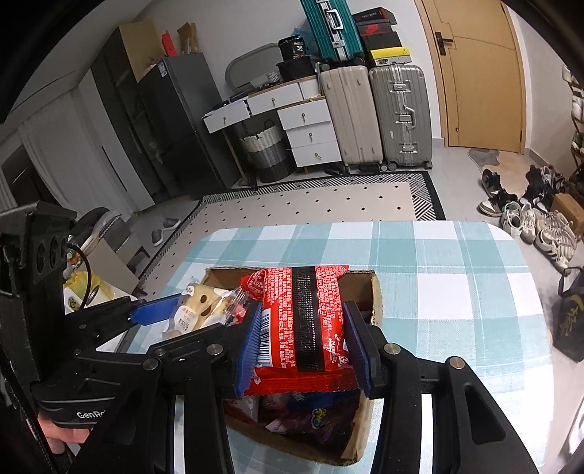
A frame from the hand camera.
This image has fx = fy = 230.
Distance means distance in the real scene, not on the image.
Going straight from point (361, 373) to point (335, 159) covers 1.61 m.
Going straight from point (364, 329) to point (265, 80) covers 1.93 m.
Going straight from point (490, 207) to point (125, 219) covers 3.94 m.
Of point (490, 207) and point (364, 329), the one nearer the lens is point (364, 329).
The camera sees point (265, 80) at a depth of 1.37 m.
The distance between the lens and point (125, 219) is 2.51 m.
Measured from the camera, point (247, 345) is 0.07 m away.
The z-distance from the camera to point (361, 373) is 0.07 m.
